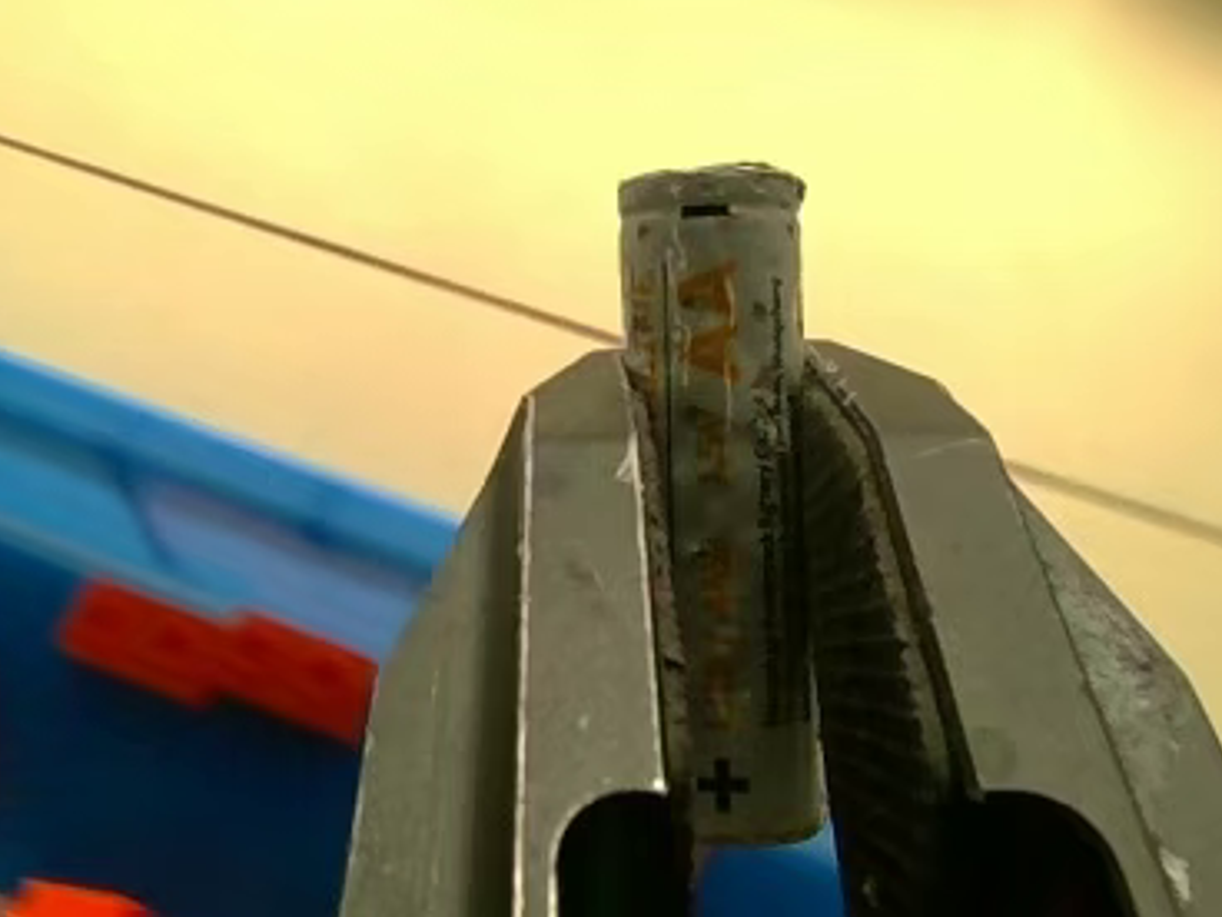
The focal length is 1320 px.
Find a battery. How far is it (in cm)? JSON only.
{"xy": [715, 476], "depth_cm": 9.0}
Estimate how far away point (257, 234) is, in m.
0.284
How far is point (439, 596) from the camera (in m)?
0.070
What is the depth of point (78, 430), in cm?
20.1
